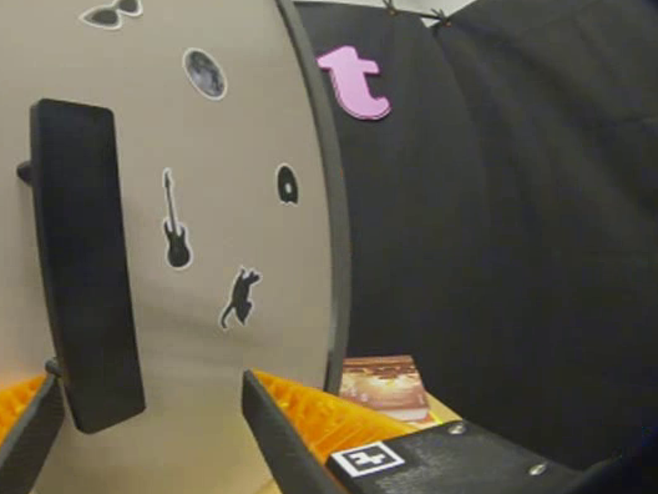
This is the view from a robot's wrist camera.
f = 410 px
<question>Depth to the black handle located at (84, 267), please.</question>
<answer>4.7 in</answer>
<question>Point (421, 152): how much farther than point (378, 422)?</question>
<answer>43.2 in</answer>
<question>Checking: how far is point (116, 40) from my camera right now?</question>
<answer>6.0 in</answer>
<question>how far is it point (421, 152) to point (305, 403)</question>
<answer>46.8 in</answer>
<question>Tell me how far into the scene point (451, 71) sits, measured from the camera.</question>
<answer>50.0 in</answer>
